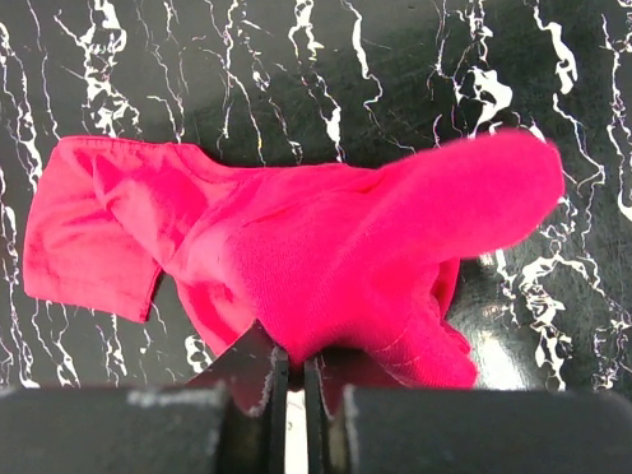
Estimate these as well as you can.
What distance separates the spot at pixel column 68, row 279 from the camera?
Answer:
19.4 in
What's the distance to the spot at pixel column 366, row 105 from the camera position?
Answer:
16.1 in
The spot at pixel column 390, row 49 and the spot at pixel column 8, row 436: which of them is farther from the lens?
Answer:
the spot at pixel column 390, row 49
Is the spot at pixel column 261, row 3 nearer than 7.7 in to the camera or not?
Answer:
no
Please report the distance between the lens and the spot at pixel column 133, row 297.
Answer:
18.9 in
